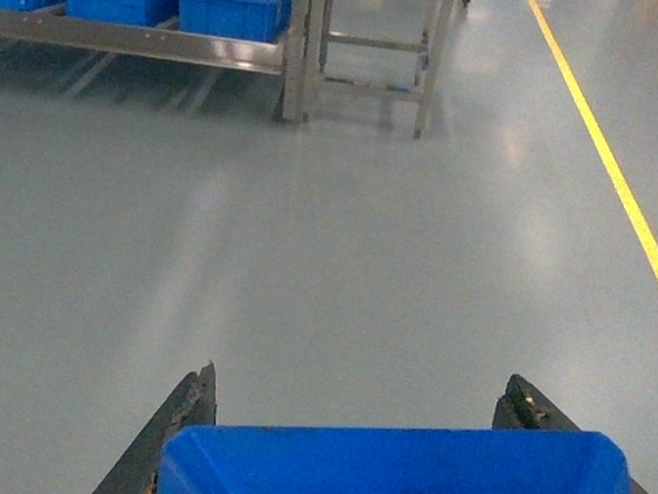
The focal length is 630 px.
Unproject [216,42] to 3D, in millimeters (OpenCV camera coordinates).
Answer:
(-402, -728, 2234)

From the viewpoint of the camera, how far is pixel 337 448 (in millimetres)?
65

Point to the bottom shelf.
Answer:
[103,31]

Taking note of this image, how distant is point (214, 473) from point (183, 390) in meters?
0.049

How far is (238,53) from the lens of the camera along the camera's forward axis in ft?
7.381

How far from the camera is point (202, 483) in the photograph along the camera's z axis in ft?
0.199

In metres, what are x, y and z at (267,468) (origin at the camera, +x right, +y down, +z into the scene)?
(-0.006, 0.022, 0.062)

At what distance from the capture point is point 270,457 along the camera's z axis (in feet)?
0.207

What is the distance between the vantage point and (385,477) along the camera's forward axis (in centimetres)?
6.3

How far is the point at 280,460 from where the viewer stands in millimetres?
63

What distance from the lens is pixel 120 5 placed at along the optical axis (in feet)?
7.380

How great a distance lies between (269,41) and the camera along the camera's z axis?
2.249 meters
